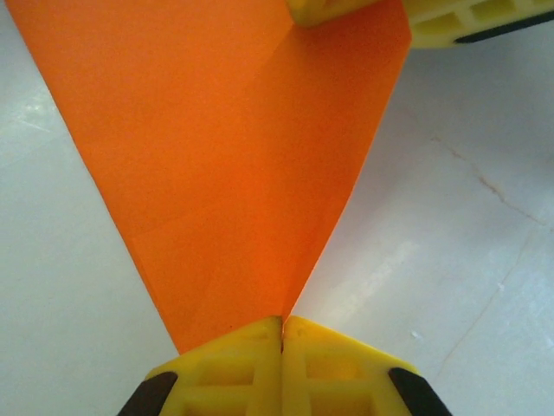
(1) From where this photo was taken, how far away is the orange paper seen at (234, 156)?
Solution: 10.6 centimeters
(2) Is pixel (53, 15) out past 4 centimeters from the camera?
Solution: yes
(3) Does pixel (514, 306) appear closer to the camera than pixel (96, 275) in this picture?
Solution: no
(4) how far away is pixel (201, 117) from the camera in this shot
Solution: 10.5 centimeters
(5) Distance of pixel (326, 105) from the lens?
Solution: 11.3 centimeters
